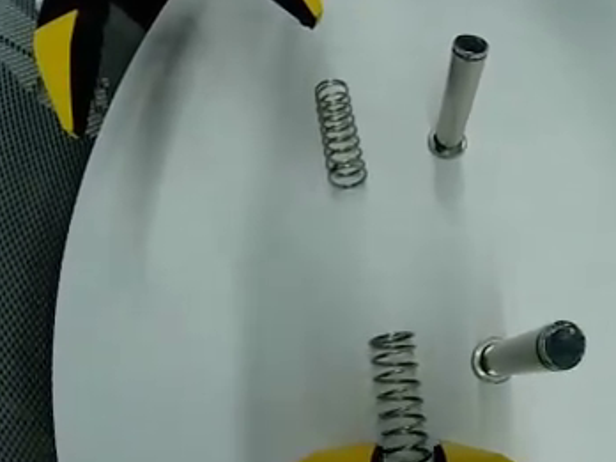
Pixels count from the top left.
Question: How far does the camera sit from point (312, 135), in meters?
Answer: 0.168 m

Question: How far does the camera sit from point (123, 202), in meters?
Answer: 0.177 m

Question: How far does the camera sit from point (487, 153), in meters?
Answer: 0.148 m

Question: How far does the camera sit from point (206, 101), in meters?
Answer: 0.193 m

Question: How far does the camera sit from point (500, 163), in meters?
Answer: 0.145 m

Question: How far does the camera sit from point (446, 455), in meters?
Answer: 0.083 m

